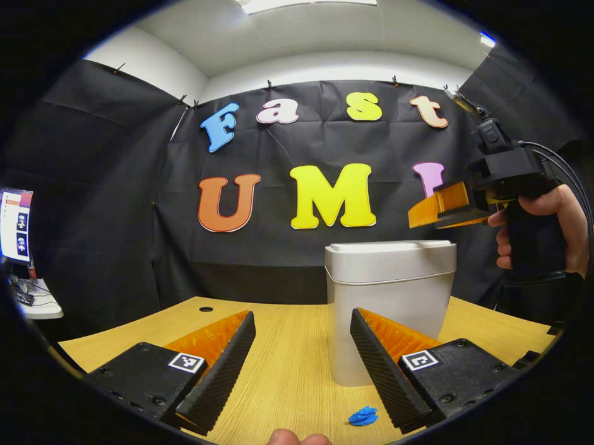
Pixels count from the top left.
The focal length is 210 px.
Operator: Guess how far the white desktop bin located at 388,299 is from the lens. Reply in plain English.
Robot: The white desktop bin located at 388,299 lies at roughly 20.8 cm from the camera.
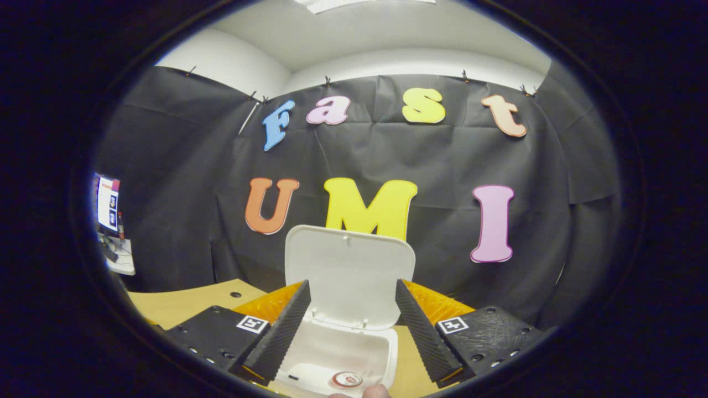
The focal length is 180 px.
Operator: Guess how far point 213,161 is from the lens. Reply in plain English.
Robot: Point 213,161 lies at roughly 81.1 cm from the camera.
